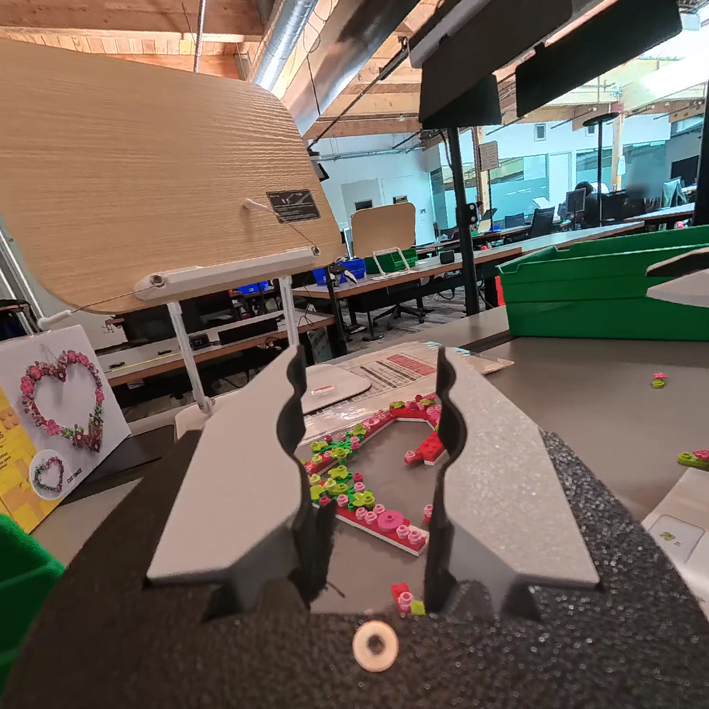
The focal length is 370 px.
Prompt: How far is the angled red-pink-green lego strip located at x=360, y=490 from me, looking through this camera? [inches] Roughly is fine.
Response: Depth: 9in.

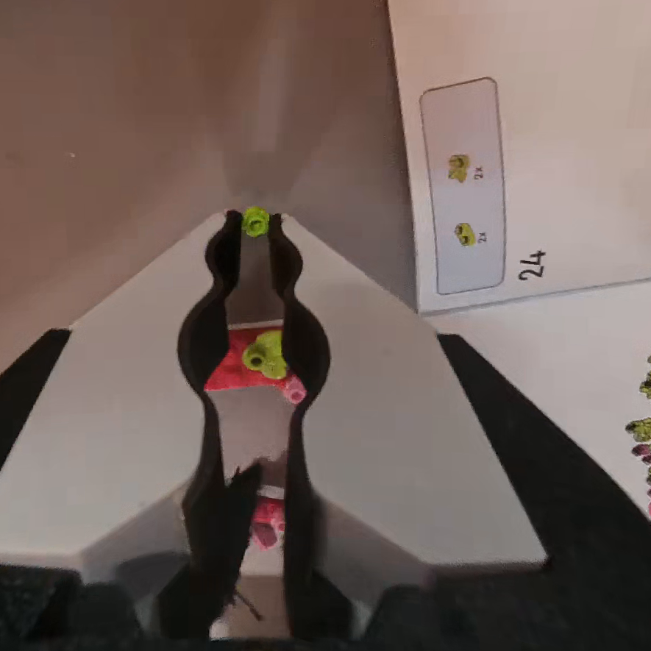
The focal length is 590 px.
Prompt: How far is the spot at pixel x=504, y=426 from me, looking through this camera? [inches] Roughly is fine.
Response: Depth: 3in.

